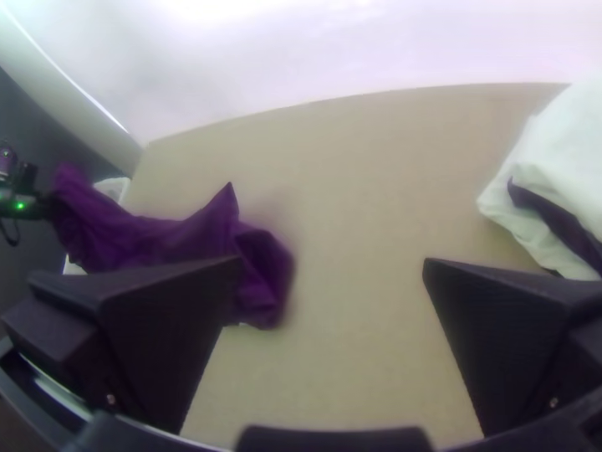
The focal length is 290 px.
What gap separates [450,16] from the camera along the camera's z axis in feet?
1.118

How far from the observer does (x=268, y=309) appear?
0.373 metres

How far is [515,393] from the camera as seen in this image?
0.158 ft

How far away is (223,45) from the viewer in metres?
0.536

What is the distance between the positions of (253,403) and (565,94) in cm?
54.0

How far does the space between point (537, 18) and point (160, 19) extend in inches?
30.88

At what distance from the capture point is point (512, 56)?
349 mm

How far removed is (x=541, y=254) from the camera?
22.2cm

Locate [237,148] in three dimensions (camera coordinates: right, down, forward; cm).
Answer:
(-12.9, -15.2, 55.3)

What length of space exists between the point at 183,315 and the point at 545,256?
32.0 centimetres

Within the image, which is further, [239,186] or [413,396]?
[239,186]

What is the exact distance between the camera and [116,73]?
0.690m

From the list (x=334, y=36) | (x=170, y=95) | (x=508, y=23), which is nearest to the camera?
(x=508, y=23)

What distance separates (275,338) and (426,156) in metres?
0.324

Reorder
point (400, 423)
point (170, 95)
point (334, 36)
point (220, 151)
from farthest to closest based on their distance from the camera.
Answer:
point (170, 95) → point (220, 151) → point (334, 36) → point (400, 423)

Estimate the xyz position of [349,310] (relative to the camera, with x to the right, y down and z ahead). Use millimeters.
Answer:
(56, 104, 338)

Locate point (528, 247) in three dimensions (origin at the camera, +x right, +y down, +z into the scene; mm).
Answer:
(235, 31, 232)

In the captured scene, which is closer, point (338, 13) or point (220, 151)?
point (338, 13)

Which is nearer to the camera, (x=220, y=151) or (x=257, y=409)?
(x=257, y=409)

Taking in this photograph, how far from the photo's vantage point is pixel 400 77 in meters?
0.471

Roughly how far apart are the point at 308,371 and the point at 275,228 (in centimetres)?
21.2

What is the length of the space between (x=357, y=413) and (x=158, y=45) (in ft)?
2.756

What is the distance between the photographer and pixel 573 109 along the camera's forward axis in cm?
16.5
